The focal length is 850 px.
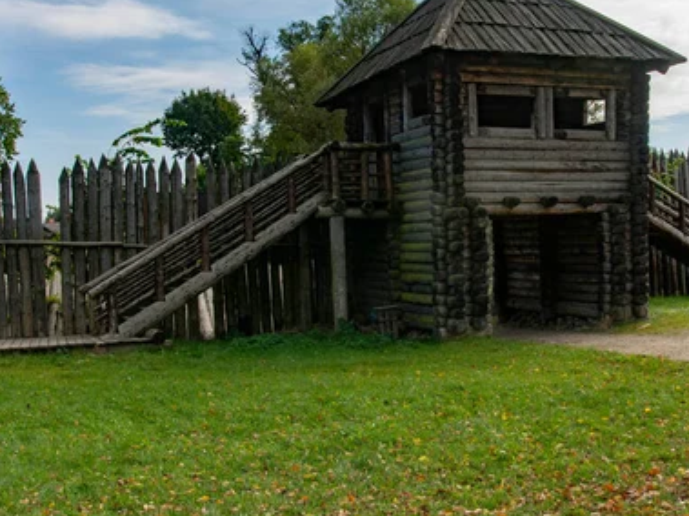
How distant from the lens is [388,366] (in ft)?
41.6

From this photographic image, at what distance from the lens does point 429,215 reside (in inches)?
607

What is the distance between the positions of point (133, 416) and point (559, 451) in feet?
15.8

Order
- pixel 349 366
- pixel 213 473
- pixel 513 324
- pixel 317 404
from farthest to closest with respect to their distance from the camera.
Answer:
1. pixel 513 324
2. pixel 349 366
3. pixel 317 404
4. pixel 213 473

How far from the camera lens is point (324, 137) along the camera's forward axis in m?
38.4

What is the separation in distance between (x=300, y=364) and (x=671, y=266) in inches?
476

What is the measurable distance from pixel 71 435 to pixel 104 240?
764 cm

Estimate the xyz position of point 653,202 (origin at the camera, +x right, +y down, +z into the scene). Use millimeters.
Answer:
(6764, -1216, 18334)

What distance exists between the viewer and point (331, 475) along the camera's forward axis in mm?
7432

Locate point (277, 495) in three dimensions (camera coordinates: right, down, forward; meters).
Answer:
(-0.56, 1.97, 7.01)

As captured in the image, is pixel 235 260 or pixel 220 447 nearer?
pixel 220 447

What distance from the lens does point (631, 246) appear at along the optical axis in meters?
16.6

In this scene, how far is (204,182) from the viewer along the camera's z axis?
55.8ft

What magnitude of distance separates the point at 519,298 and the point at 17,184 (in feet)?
34.8

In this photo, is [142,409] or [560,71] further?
[560,71]

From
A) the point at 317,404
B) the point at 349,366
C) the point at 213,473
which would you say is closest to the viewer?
the point at 213,473

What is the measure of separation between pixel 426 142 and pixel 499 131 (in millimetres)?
1408

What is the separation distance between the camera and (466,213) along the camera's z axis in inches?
598

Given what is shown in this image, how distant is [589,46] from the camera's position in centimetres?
1591

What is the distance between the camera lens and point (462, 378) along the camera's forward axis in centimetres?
1119

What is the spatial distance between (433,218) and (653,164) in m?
9.15

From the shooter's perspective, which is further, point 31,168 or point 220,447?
point 31,168

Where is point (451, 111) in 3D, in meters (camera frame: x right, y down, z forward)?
(1.92, -2.61, 15.18)
